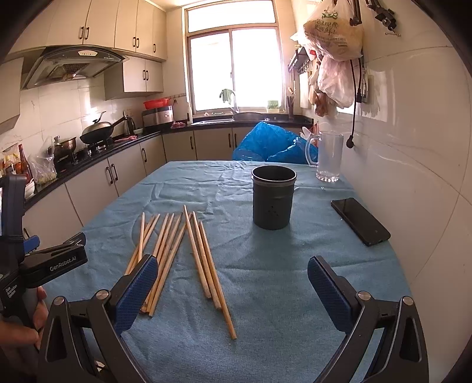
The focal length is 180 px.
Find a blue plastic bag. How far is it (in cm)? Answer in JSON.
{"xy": [268, 143], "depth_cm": 88.4}
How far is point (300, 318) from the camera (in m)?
0.175
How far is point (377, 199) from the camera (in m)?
0.462
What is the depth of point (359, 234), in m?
0.285
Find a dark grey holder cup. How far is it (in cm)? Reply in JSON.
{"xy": [273, 181], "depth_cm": 28.0}
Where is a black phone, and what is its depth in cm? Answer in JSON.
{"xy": [371, 232], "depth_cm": 28.0}
